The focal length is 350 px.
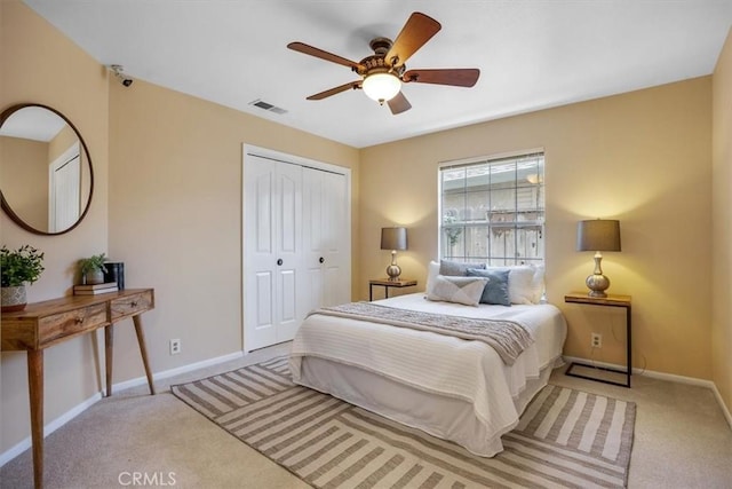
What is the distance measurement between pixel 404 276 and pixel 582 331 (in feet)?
6.88

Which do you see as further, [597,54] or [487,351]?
[597,54]

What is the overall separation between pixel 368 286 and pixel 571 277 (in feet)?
8.42

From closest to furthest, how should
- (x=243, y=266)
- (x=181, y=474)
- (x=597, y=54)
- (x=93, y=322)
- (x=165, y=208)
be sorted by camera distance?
(x=181, y=474), (x=93, y=322), (x=597, y=54), (x=165, y=208), (x=243, y=266)

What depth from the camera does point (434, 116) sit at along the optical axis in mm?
3857

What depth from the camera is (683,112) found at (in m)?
2.96

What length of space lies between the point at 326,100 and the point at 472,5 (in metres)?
1.70

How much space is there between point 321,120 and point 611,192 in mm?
3011

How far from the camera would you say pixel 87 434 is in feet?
7.15

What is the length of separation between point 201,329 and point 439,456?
246 cm

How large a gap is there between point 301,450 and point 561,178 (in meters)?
3.32

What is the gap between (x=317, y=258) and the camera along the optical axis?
461 cm

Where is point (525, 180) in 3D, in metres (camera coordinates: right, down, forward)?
(1.72, -0.69, 3.82)

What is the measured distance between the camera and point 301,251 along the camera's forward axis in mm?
4406

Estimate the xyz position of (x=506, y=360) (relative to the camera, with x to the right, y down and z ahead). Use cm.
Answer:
(82, 68, 209)

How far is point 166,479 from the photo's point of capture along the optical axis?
178 cm

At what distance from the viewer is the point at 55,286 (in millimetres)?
2320

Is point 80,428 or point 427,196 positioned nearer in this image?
point 80,428

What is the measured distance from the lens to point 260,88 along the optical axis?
3.17 metres

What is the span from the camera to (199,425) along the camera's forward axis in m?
2.30

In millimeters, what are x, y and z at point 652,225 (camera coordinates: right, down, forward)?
(2486, -169, 3078)

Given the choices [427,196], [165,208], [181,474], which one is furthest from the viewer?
[427,196]
